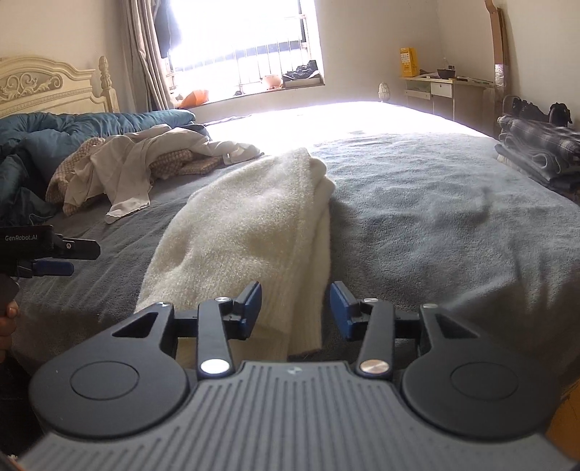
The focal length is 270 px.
[INFO] the surface at column 117, row 223 depth from viewpoint: 0.48 m
[INFO] range to the surface at column 319, row 285: 0.24 m
[INFO] the surface at column 278, row 162 depth: 0.37 m
[INFO] the surface at column 85, row 71 vs the surface at column 311, row 23 farther: The surface at column 311, row 23
